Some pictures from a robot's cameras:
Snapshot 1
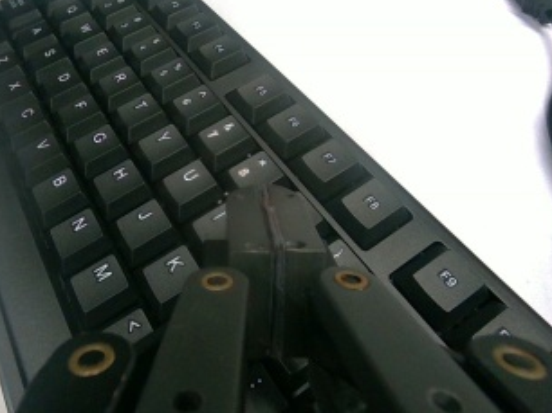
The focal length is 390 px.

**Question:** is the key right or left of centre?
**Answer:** left

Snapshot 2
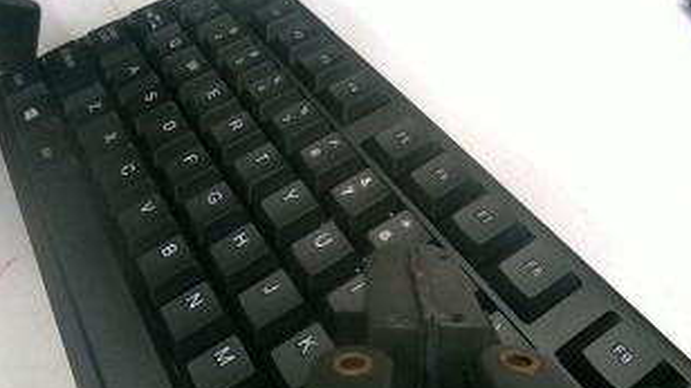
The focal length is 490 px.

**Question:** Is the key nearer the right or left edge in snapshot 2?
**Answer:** left

